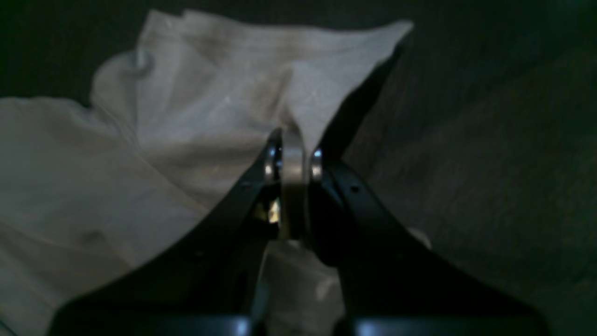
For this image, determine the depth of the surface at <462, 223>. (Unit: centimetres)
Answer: 15.4
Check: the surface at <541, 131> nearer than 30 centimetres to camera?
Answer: Yes
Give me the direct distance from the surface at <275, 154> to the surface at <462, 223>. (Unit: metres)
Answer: 0.127
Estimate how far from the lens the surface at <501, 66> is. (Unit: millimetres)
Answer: 155
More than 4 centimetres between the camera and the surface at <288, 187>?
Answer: Yes
